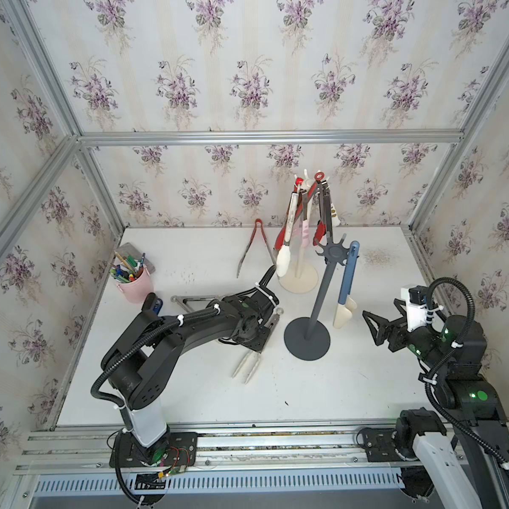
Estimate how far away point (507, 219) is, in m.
0.848
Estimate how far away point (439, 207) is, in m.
1.151
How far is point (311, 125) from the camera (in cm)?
98.1
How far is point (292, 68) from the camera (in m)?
0.862
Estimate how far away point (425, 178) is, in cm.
112.5
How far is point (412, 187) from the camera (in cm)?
115.1
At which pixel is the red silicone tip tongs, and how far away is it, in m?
(320, 229), 0.890 m
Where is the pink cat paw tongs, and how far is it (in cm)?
(304, 211), 77.4 cm
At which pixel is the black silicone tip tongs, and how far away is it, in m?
(324, 195), 0.772 m
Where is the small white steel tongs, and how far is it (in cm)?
(335, 222), 87.4 cm
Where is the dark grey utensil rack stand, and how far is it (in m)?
(307, 339), 0.927 m
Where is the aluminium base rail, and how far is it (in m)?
(324, 461), 0.739 m
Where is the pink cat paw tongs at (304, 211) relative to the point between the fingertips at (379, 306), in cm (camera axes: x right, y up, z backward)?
-17.1, 23.0, -4.2
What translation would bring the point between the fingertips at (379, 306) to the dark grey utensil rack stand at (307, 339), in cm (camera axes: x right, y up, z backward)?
-14.1, -12.8, -19.5
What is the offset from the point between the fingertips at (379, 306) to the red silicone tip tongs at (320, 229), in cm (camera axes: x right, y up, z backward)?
-10.8, 19.6, -15.8
